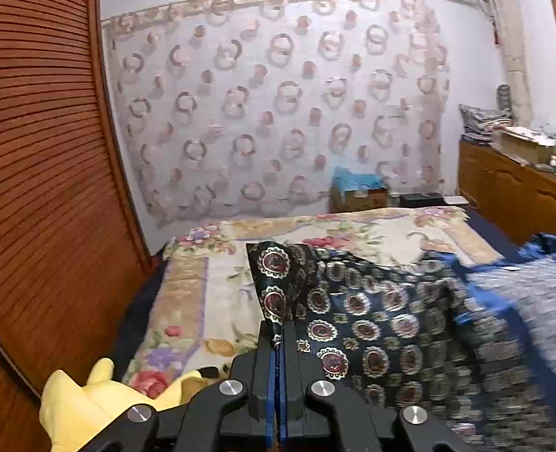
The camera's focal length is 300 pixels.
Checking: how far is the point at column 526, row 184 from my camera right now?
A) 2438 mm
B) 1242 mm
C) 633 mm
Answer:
B
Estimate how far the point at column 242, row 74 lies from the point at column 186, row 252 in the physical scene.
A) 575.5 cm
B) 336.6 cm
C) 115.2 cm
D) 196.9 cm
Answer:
C
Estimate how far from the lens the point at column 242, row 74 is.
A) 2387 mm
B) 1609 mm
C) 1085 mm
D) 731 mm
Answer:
B
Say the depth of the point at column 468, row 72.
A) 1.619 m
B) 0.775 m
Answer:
A
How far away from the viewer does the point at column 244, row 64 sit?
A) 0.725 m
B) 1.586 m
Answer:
B
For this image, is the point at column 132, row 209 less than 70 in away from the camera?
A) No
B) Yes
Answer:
B
